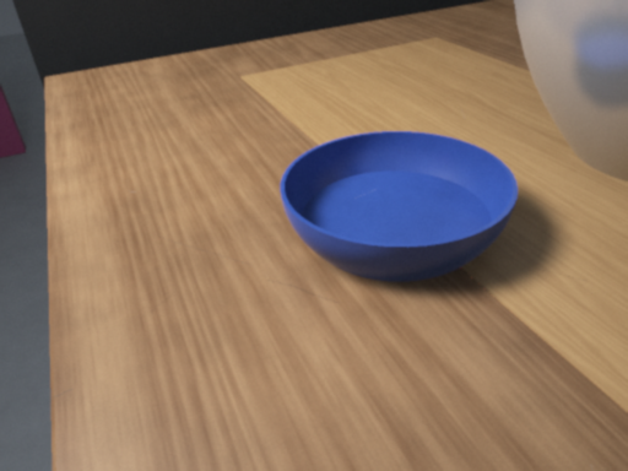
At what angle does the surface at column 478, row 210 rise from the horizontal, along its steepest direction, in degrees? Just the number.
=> 1
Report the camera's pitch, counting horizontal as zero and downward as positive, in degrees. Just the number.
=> 35
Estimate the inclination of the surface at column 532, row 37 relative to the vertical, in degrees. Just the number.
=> 16
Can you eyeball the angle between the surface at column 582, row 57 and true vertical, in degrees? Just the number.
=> 16
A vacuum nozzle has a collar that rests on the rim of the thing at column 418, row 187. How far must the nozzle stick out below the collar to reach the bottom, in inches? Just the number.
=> 0.9
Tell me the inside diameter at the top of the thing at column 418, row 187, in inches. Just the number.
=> 4.8
